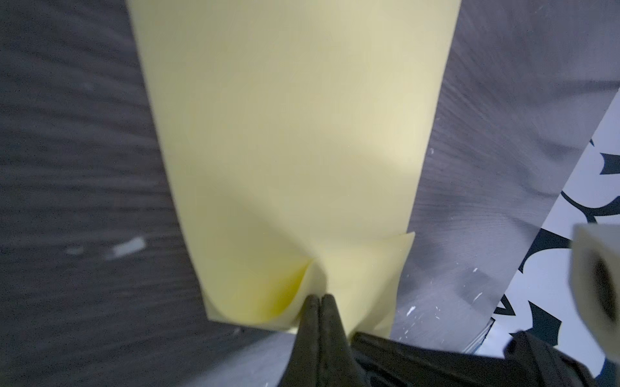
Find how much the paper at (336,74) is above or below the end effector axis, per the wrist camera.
8.6cm up
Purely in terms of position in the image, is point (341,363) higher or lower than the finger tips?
lower
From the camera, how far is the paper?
6.3cm
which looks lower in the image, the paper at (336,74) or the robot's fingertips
the robot's fingertips
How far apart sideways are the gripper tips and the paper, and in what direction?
0.7cm right
